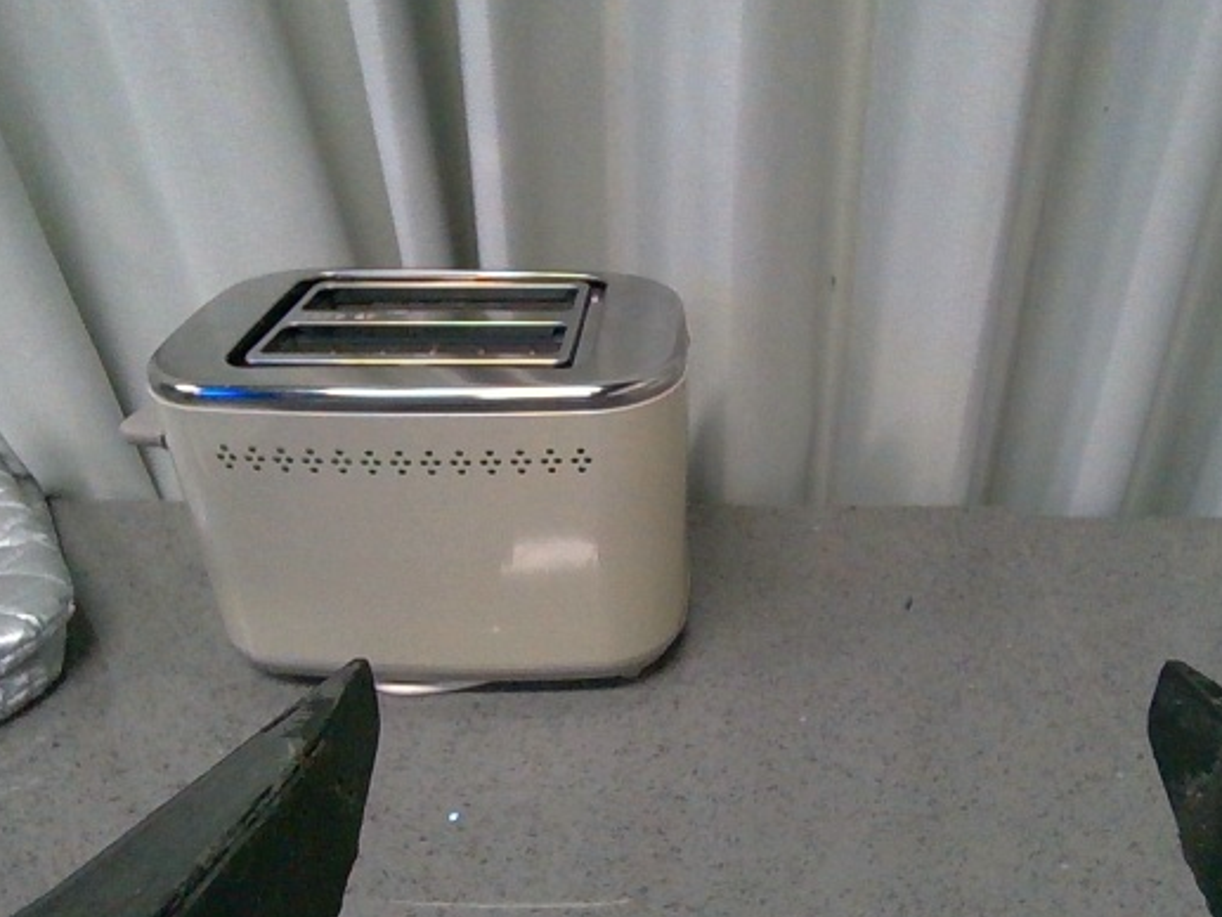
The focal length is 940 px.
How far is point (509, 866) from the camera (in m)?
0.41
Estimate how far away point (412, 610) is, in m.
0.47
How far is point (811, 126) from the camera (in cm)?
57.2
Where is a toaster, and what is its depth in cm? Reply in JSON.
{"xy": [433, 462], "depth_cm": 42.1}
